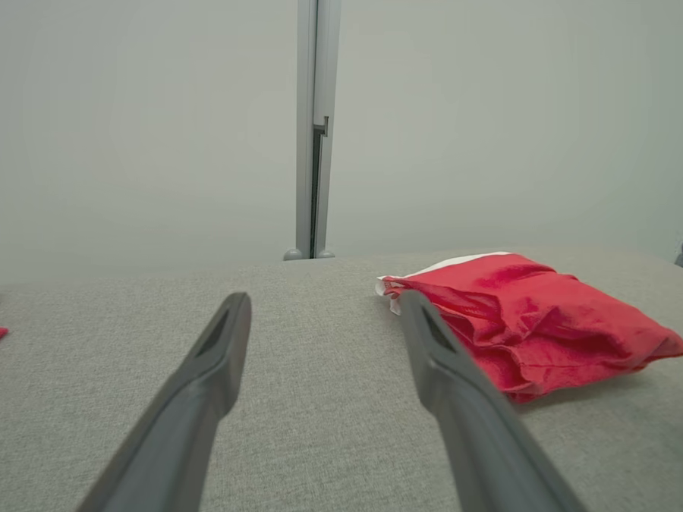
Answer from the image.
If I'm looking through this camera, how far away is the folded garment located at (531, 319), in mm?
252 mm or so.
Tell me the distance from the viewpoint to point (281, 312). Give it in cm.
Roughly 33.8 cm from the viewpoint.
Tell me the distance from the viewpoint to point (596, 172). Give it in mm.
Roughly 851 mm from the viewpoint.
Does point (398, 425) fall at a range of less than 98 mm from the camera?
No.
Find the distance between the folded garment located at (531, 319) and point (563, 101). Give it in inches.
About 27.6 in apart.
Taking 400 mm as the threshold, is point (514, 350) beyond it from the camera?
No.
